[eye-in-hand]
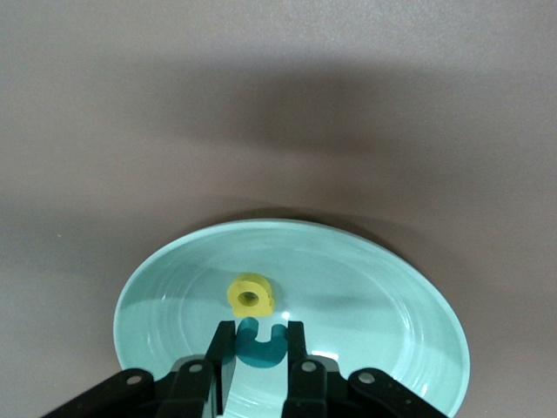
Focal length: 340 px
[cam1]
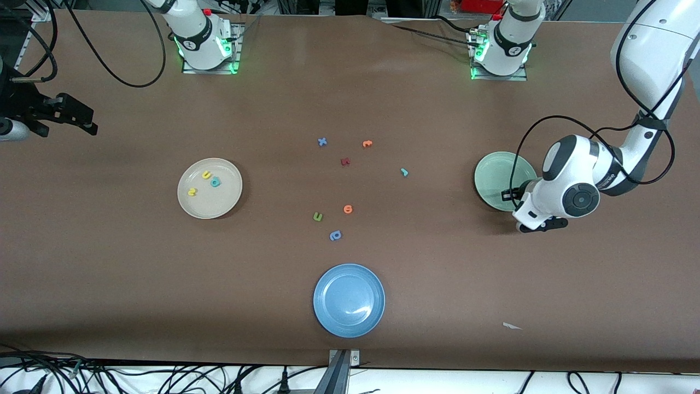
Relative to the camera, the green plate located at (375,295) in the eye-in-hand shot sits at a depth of 18.4 centimeters.
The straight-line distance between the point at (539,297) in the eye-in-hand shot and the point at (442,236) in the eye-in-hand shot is 6.6 centimeters.
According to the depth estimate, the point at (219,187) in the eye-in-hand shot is 17.3 centimeters from the camera.
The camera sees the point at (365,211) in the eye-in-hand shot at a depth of 16.9 centimeters.
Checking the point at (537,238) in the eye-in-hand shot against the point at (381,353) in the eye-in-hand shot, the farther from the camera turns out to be the point at (381,353) in the eye-in-hand shot.
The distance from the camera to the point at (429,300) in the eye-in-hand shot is 16.3 centimeters.
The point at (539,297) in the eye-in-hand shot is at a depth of 17.9 centimeters.
